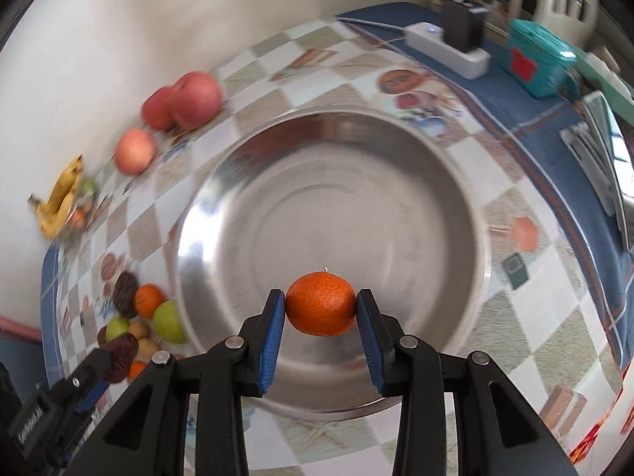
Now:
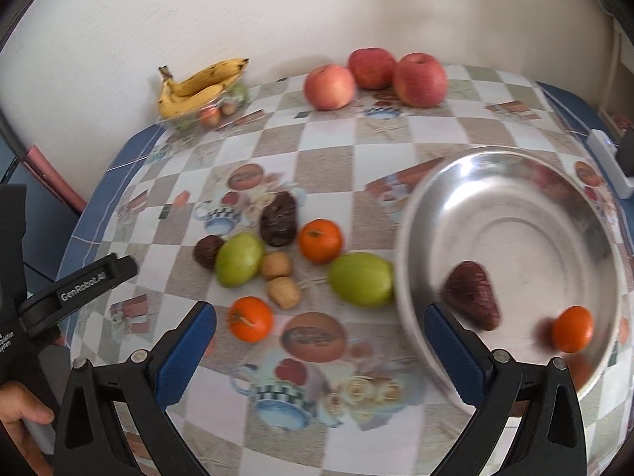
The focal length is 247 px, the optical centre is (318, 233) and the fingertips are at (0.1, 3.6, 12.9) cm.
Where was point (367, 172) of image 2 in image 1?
[167, 222]
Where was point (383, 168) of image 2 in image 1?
[175, 211]
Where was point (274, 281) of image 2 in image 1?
[139, 344]
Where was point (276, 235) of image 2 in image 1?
[127, 311]
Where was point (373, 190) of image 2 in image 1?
[174, 236]
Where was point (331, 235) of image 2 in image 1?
[148, 296]
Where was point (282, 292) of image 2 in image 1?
[143, 351]
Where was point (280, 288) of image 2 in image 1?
[141, 348]
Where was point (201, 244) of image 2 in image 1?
[99, 337]
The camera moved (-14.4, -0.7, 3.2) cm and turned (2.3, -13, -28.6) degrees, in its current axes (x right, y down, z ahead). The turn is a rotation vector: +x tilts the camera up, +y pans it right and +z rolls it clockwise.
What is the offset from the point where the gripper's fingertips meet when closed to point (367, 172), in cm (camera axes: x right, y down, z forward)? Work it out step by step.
Same point in image 1: (167, 222)
Lens distortion: too large to triangulate
Depth ≈ 24.6 cm
Right of the camera ≈ 5.1 cm
Down from the camera ≈ -6.3 cm
From the fingertips = (right, down, depth) − fingertips = (5.1, -6.3, 24.6) − (0.1, 3.6, 12.9) = (5.0, -9.9, 11.7) cm
Between the fingers? no
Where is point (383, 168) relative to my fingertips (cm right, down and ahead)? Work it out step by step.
Same point in image 1: (175, 211)
Lens distortion: too large to triangulate
Depth ≈ 24.2 cm
Right of the camera ≈ 6.7 cm
Down from the camera ≈ -6.6 cm
From the fingertips = (right, down, depth) − fingertips = (6.7, -6.6, 24.2) − (0.1, 3.6, 12.9) = (6.6, -10.2, 11.3) cm
Between the fingers? no
